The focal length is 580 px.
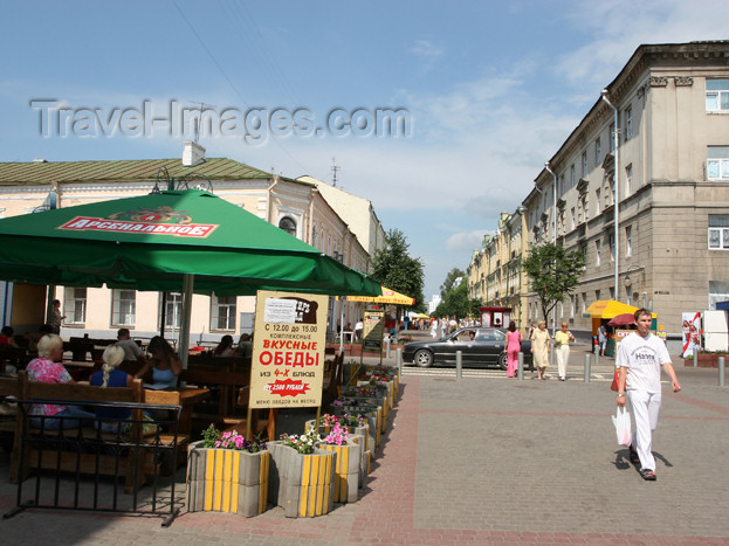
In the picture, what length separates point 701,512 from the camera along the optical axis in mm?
5310

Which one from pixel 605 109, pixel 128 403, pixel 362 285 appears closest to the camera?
pixel 128 403

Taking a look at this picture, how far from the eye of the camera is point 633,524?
5000 millimetres

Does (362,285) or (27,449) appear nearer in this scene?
(27,449)

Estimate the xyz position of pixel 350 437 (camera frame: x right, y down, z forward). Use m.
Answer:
(-0.14, 1.66, 5.80)

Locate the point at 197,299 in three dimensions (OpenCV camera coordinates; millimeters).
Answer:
(-8081, 1301, 27938)

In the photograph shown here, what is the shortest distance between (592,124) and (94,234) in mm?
37977

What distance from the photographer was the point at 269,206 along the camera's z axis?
2737cm

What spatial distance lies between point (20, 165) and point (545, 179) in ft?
136

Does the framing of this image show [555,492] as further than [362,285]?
No

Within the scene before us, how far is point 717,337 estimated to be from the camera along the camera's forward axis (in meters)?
24.6

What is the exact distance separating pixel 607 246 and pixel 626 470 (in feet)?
101

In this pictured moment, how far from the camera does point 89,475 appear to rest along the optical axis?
19.0ft

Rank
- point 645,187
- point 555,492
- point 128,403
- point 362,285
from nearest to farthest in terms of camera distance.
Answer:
1. point 128,403
2. point 555,492
3. point 362,285
4. point 645,187

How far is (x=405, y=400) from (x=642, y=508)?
7.00m

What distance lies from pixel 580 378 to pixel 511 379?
2480 mm

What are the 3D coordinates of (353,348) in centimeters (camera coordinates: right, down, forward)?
(-47, 343, 2596)

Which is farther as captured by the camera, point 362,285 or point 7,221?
point 362,285

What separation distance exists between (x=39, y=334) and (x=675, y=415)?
12172 mm

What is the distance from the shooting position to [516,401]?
12.3 m

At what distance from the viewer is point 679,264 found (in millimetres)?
27737

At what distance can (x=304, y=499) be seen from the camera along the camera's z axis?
198 inches

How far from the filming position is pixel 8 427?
18.9ft
